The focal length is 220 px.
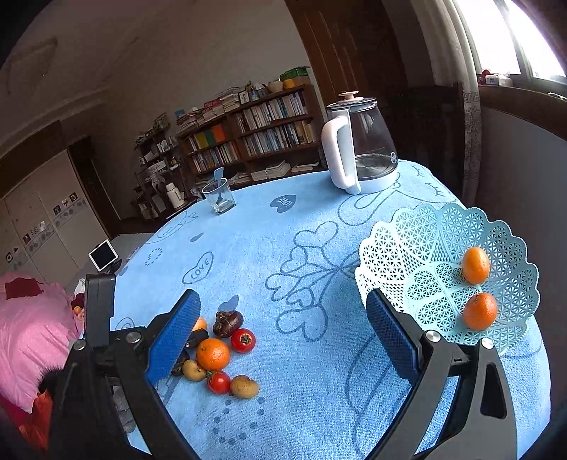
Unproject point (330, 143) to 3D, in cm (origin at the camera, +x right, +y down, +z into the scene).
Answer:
(8.3, -15.0, 34.1)

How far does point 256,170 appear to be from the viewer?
220.8 cm

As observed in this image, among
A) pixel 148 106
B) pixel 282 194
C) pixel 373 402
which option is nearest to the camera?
pixel 373 402

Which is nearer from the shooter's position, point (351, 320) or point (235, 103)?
point (351, 320)

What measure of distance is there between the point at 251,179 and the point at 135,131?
228.7cm

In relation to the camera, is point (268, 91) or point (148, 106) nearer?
point (268, 91)

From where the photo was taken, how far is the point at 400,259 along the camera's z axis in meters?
0.24

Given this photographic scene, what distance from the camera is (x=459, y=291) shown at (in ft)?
0.59

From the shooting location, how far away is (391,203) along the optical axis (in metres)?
0.36

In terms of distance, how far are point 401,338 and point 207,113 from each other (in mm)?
2359

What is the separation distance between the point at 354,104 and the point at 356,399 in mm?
441

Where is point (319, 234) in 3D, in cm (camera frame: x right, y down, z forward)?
(6.2, 0.5, 35.3)

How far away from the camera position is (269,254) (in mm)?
356

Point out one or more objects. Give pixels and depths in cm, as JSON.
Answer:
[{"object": "spoon", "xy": [219, 200], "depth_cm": 55.1}, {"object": "white handle", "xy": [335, 150], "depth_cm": 34.7}, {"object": "turquoise lattice basket", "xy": [408, 230], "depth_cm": 24.9}]

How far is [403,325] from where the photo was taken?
7.5 cm

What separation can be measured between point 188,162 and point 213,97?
862 millimetres

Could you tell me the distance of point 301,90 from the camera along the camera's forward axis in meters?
1.54

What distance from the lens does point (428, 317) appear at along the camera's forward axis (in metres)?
0.17
